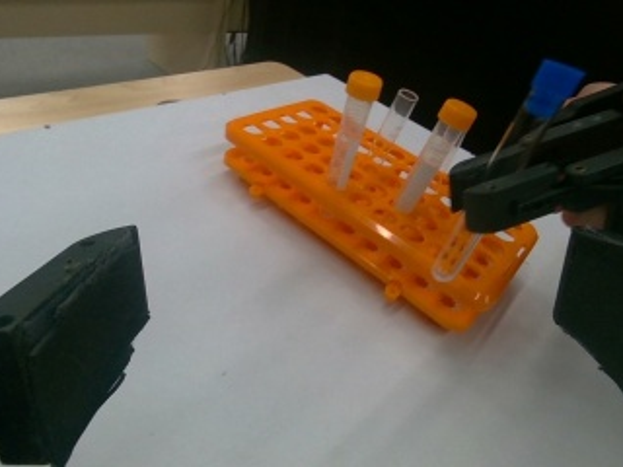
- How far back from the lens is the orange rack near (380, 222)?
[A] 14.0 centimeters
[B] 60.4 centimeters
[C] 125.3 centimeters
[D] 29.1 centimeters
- D
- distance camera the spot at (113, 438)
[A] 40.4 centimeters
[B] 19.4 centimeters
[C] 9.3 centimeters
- B
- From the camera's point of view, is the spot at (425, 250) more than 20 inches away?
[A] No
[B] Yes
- A
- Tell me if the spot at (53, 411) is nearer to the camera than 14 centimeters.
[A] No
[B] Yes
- B
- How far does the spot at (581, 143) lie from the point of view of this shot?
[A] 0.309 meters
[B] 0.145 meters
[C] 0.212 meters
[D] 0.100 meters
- C
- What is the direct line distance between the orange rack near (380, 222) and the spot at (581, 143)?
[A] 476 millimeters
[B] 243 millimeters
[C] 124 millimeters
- C
